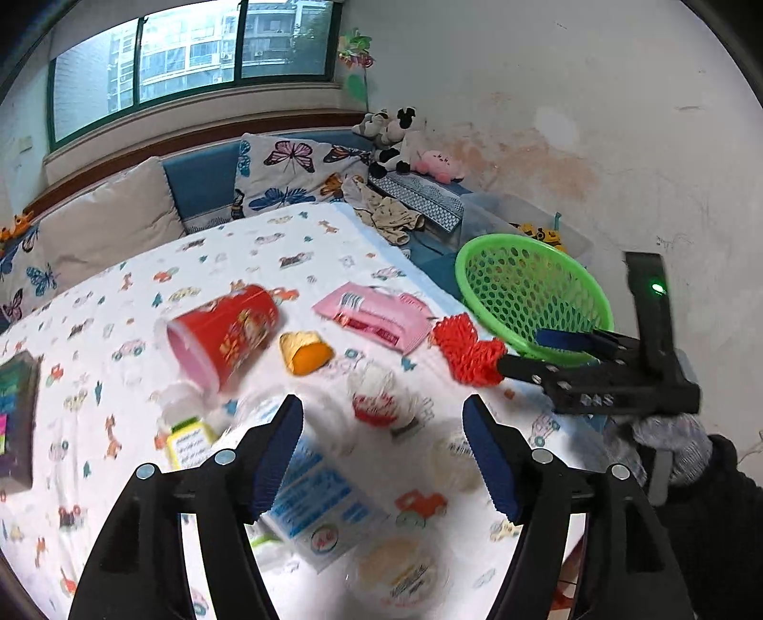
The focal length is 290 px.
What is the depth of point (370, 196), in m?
1.148
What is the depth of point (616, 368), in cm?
14.6
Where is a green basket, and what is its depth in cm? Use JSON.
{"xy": [518, 285], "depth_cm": 52.9}
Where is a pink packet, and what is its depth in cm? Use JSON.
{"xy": [393, 321], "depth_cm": 30.2}
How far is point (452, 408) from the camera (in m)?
0.273
